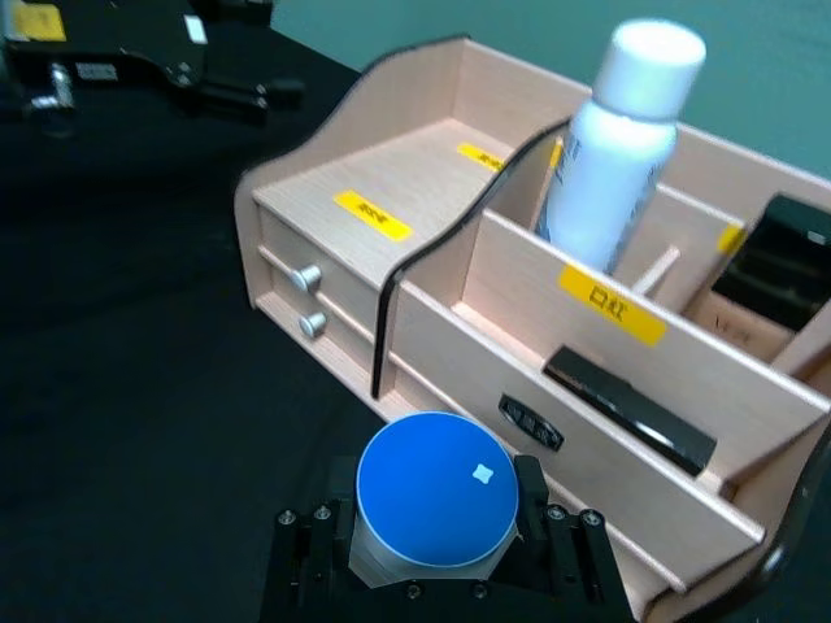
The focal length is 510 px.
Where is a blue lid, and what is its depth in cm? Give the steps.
Pixel: (436, 479)
Endpoints: (357, 489), (517, 489)
Apparent span = 517 − 357 = 160 px
Actual span ≈ 4.6 cm
Distance = focal length × actual span / apparent span = 510 × 4.6 / 160 = 14.7 cm
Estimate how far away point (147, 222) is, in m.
0.380
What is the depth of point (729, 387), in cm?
20.1
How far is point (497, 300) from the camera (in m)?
0.268
